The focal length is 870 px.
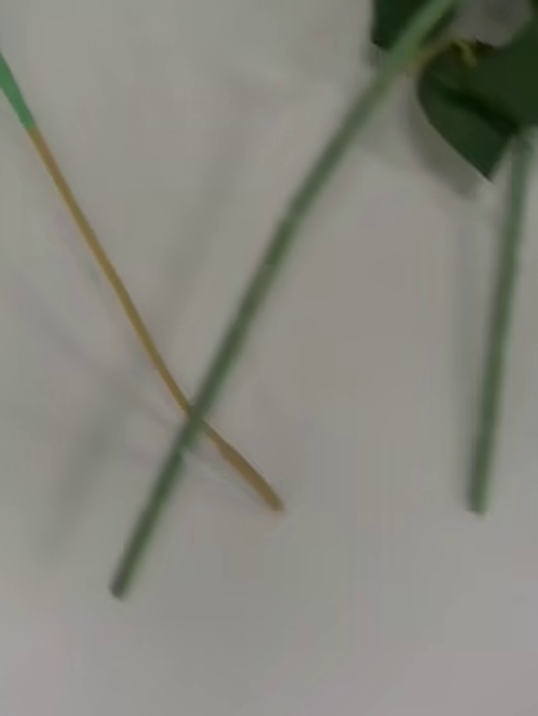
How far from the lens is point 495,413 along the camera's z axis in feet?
1.045

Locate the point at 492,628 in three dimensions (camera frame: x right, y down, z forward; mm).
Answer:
(86, 104, 358)

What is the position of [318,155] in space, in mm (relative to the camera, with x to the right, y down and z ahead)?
(16, -64, 267)

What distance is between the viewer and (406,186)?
0.277 meters

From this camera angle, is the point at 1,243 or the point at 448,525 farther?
the point at 448,525

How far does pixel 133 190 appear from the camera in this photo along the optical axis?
260 millimetres

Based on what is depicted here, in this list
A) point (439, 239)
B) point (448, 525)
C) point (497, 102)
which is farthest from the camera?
point (448, 525)

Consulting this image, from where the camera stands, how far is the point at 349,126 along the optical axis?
0.864 ft

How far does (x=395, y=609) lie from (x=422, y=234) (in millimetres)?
147

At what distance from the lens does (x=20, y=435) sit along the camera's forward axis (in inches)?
11.22

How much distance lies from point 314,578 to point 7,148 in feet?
0.620

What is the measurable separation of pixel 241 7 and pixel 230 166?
0.048 metres

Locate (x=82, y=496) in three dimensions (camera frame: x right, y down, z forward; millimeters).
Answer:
(-63, 46, 299)

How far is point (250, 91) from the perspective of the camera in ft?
0.836

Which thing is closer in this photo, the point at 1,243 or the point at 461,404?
the point at 1,243

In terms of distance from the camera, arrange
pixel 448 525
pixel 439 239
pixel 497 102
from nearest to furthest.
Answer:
pixel 497 102 < pixel 439 239 < pixel 448 525

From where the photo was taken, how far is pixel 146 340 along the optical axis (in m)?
0.279

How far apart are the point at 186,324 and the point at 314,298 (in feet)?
0.141

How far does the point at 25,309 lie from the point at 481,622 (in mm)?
214

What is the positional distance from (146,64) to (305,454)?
0.472ft

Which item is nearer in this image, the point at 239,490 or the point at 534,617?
the point at 239,490

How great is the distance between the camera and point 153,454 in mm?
298

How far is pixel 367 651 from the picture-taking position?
13.77 inches
